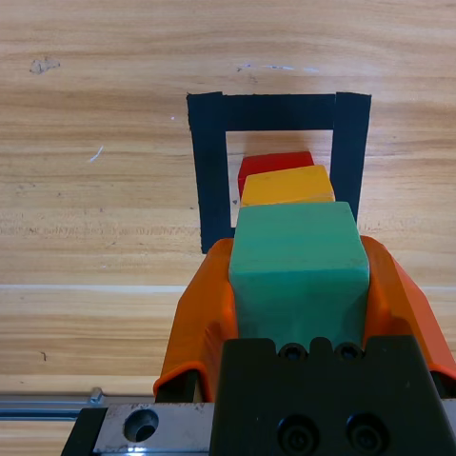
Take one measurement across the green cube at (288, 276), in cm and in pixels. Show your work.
Actual size ~ 4.1 cm
Opposite edges: (229, 278), (368, 274)
Size in the image = sqrt((368 - 229)**2 + (278 - 274)**2) = 139 px
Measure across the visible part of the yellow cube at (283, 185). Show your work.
Actual size ~ 3.9 cm
Opposite edges: (245, 187), (329, 183)
Size in the image = sqrt((329 - 245)**2 + (187 - 183)**2) = 84 px
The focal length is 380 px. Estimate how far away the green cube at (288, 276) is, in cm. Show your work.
Distance = focal length * actual size / size in the image = 380 * 4.1 / 139 = 11.2 cm
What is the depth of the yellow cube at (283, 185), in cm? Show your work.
Distance = focal length * actual size / size in the image = 380 * 3.9 / 84 = 17.6 cm
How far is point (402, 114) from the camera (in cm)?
21.2
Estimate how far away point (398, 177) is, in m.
0.230
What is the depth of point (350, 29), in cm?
19.3
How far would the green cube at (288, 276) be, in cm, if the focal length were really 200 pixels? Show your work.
Distance = focal length * actual size / size in the image = 200 * 4.1 / 139 = 5.9 cm
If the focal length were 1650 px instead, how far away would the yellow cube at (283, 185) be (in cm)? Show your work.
Distance = focal length * actual size / size in the image = 1650 * 3.9 / 84 = 76.6 cm
